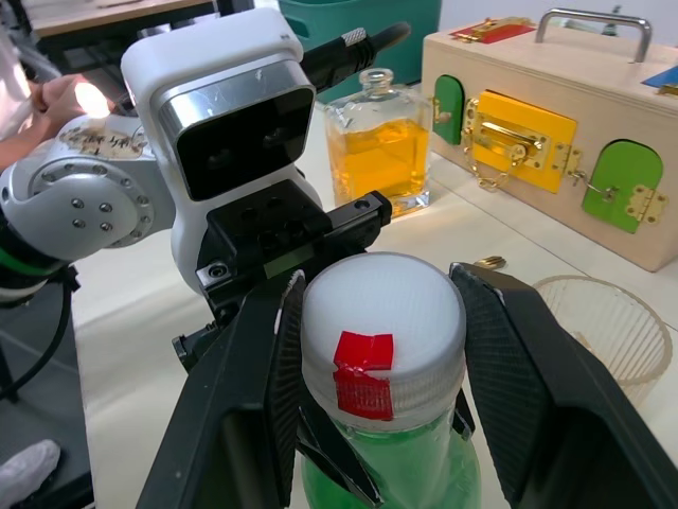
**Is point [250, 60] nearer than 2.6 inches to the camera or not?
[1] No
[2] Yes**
[1] No

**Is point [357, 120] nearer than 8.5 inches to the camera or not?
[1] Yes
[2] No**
[2] No

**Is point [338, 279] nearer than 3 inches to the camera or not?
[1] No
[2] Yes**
[1] No

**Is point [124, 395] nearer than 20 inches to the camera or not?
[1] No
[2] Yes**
[2] Yes

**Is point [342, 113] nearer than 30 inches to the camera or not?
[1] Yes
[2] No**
[1] Yes

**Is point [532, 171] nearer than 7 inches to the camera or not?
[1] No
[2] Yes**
[1] No

